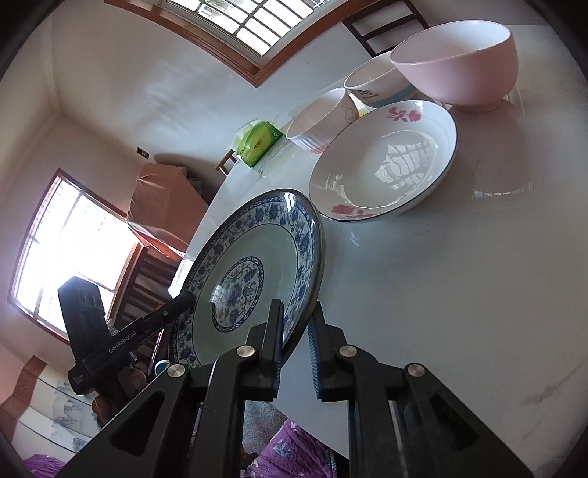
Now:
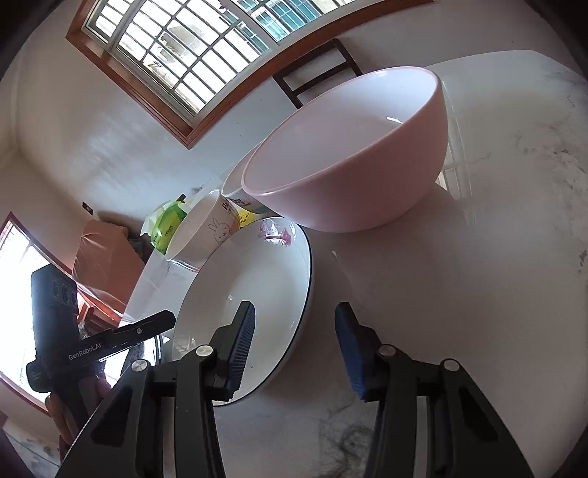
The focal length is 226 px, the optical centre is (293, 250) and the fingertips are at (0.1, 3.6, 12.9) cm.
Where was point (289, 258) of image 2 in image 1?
[420, 129]
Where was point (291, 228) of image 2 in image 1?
[419, 109]
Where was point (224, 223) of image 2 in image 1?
[352, 109]
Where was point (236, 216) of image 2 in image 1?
[359, 108]
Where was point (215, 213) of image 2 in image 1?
[345, 99]
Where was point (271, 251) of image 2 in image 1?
[400, 127]
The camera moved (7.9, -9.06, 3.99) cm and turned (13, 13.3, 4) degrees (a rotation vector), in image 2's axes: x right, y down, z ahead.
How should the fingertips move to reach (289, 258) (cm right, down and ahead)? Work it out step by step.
In image 1: (420, 129)
Lens distortion: too large to triangulate
Depth by eye ≈ 18.9 cm
Right of the camera = (x - centre x) × depth / focal length = (289 - 293) × 18.9 / 226 = -0.3 cm
Down from the camera = (y - centre y) × depth / focal length = (258 - 250) × 18.9 / 226 = 0.7 cm
Offset = (right, down, depth) - fingertips = (-0.3, 0.7, 18.9) - (0.1, 3.6, 12.9) = (-0.4, -2.9, 6.0) cm
Would closing now pinch that exact spot? no
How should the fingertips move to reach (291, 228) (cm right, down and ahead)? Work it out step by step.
In image 1: (419, 109)
Lens distortion: too large to triangulate
Depth by eye ≈ 18.2 cm
Right of the camera = (x - centre x) × depth / focal length = (291 - 293) × 18.2 / 226 = -0.2 cm
Down from the camera = (y - centre y) × depth / focal length = (228 - 250) × 18.2 / 226 = -1.8 cm
Offset = (right, down, depth) - fingertips = (-0.2, -1.8, 18.2) - (0.1, 3.6, 12.9) = (-0.3, -5.4, 5.3) cm
Would closing now pinch that exact spot? no
